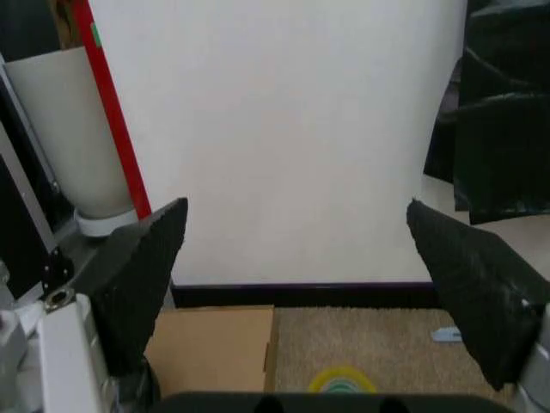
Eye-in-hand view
**Question:** Range to the yellow tape roll seen at x=341, y=380? (Unit: cm) Just the number.
**Answer:** 47.5

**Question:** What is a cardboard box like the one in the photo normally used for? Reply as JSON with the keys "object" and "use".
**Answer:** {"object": "cardboard box", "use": "packing, storing or shipping things"}

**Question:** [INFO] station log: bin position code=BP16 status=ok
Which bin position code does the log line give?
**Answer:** The log line gives the bin position code BP16.

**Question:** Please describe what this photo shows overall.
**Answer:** Two black-wrapped gripper fingers reach in from the left and right in front of a plain white wall. Below them are a brown cardboard box, a yellow roll that looks like tape and a small pale blue object. A tall off-white container stands at the left beside a red strip, and black plastic sheeting hangs at the upper right.

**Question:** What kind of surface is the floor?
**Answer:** Beige-brown carpet

